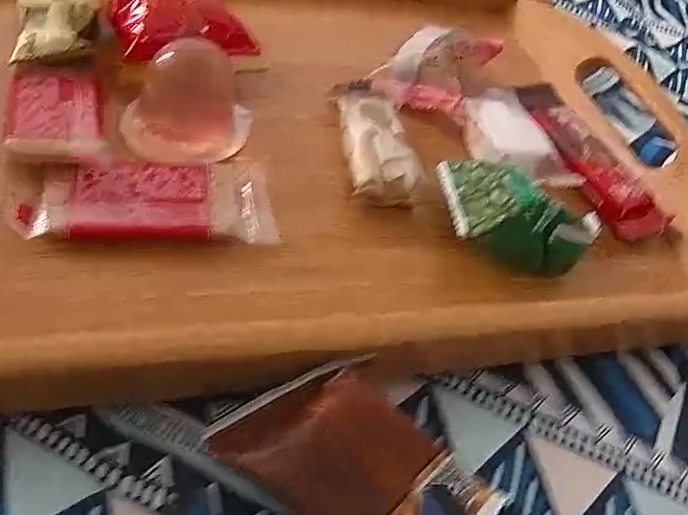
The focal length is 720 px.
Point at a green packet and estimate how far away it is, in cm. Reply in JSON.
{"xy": [497, 209], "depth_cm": 24.8}
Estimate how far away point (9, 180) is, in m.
0.233
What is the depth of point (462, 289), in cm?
25.2
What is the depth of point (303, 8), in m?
0.352
